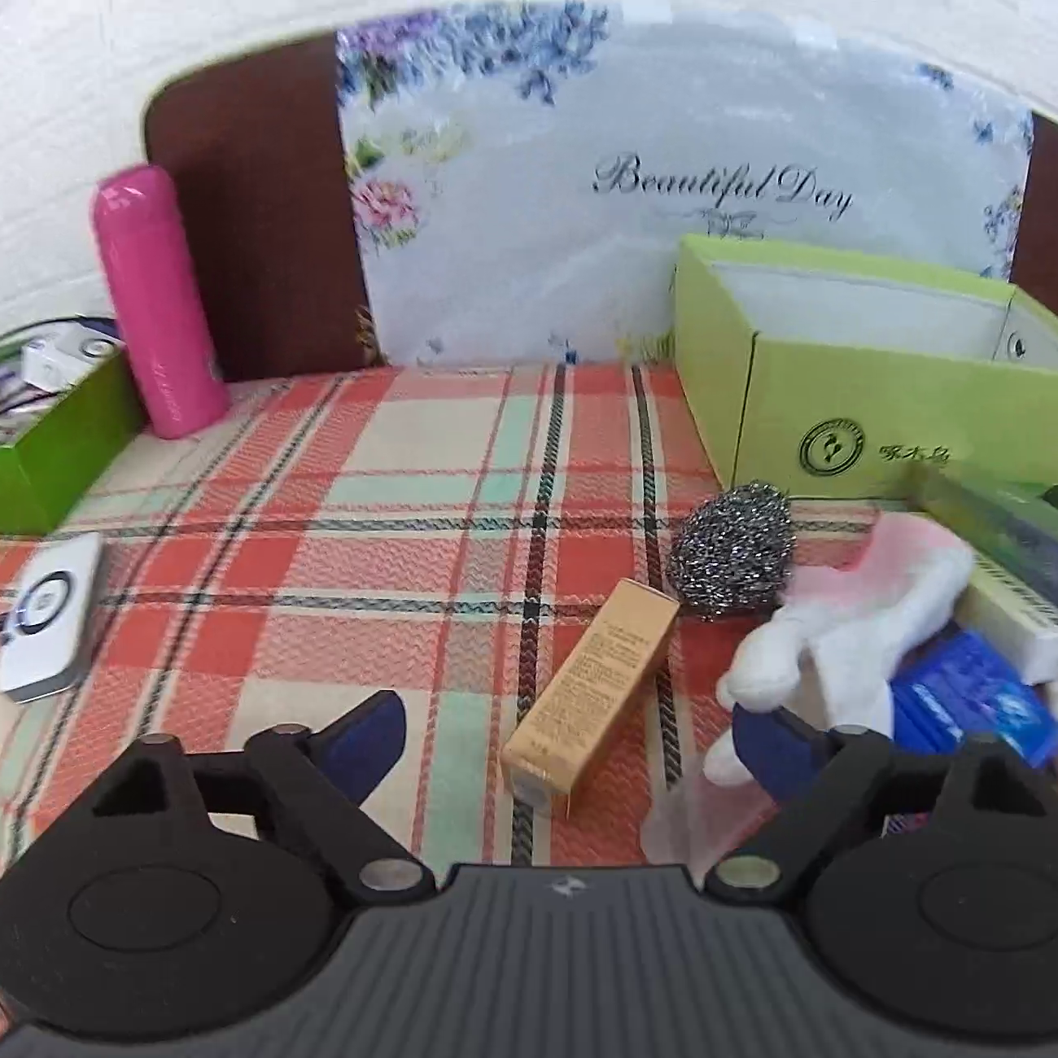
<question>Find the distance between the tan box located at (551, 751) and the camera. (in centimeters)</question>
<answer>17.0</answer>
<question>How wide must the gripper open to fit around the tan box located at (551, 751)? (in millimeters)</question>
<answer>24</answer>
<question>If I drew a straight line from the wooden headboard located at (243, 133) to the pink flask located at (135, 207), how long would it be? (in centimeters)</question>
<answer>9.0</answer>
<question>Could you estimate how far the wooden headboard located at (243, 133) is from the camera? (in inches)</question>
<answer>11.5</answer>
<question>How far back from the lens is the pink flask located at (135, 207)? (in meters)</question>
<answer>0.264</answer>
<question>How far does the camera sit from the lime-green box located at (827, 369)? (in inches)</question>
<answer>9.4</answer>
